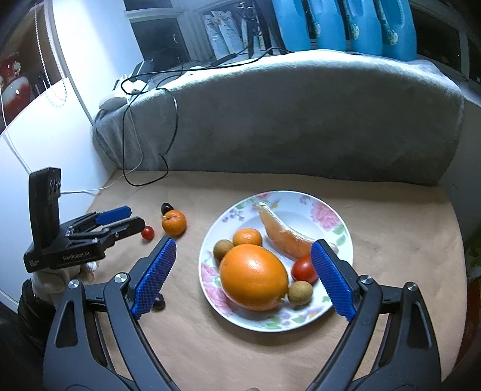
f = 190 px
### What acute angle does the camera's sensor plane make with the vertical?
about 44 deg

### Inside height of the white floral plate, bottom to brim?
about 0.027 meters

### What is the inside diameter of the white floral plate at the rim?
about 0.171 meters

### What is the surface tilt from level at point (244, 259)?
about 13 deg

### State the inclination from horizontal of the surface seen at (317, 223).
about 32 deg

